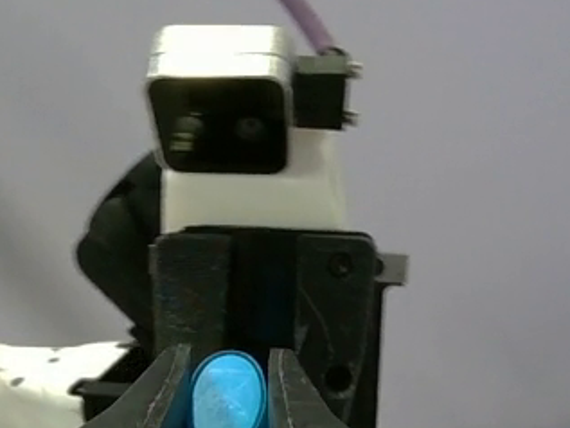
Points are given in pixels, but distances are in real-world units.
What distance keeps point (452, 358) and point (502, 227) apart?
0.483 ft

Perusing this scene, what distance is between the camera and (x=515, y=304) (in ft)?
2.448

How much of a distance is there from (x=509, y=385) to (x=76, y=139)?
1.699 feet

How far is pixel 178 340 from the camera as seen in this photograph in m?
0.188

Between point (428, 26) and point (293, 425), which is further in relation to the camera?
point (428, 26)

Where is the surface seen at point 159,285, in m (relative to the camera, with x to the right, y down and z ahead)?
(-0.035, 0.020, 0.194)

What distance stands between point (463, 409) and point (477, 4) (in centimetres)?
41.4

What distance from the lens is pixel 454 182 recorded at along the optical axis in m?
0.706

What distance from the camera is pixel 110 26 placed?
619mm

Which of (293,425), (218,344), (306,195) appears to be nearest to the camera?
(293,425)

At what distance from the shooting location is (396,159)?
0.691 metres

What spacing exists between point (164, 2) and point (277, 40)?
450 millimetres

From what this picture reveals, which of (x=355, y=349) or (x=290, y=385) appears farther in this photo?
(x=355, y=349)

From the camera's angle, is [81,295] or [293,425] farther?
[81,295]

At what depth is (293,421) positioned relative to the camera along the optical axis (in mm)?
97

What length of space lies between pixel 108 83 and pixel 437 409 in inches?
18.67

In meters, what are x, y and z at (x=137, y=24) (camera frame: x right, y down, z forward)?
(-0.128, -0.163, 0.622)

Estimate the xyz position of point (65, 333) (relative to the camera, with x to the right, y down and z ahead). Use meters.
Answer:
(-0.210, 0.114, 0.660)

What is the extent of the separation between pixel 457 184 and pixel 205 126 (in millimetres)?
532

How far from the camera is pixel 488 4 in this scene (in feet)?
2.220

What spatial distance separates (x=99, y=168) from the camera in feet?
2.091

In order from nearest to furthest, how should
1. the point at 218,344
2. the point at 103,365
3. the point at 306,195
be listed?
1. the point at 218,344
2. the point at 306,195
3. the point at 103,365

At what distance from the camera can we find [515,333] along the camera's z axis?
0.753 metres
